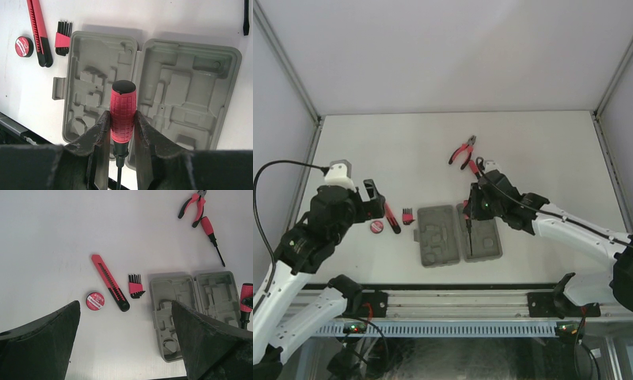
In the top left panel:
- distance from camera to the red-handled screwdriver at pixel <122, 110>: 13.0 centimetres
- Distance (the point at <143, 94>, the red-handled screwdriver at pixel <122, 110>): 12.8 centimetres
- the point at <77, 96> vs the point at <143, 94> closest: the point at <143, 94>
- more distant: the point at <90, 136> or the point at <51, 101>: the point at <51, 101>
